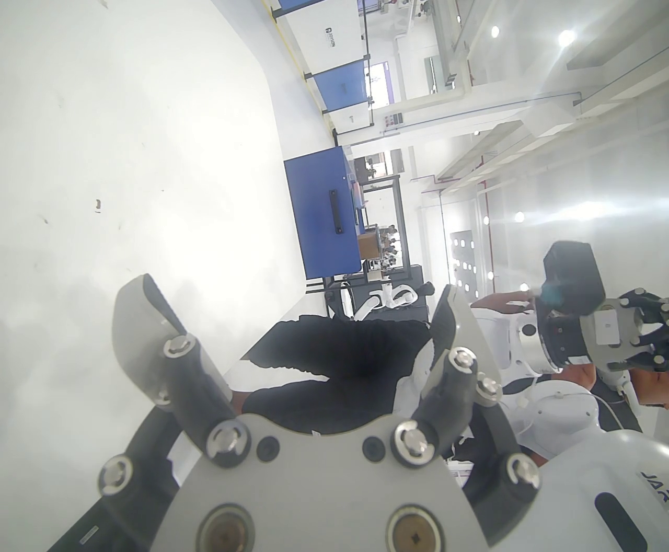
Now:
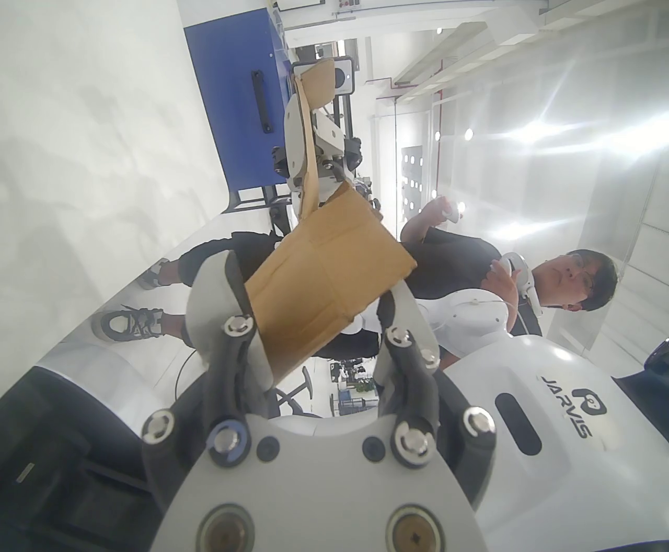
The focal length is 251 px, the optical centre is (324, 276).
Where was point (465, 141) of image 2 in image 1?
[517, 224]
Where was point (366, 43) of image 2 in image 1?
[409, 151]
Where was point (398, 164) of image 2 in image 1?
[448, 248]
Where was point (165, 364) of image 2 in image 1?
hidden
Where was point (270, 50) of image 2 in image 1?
[343, 174]
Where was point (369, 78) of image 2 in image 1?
[414, 177]
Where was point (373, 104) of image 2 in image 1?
[419, 197]
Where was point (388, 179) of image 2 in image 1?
[439, 262]
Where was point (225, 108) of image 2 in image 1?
[306, 218]
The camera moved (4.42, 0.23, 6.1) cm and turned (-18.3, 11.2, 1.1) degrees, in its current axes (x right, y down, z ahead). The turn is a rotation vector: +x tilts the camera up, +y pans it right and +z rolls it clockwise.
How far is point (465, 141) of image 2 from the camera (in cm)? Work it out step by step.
Match in image 1: (517, 224)
Lens distortion: too large to triangulate
Depth ≈ 588.1 cm
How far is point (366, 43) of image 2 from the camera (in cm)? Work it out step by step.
Match in image 1: (409, 151)
Lens distortion: too large to triangulate
Depth ≈ 563.3 cm
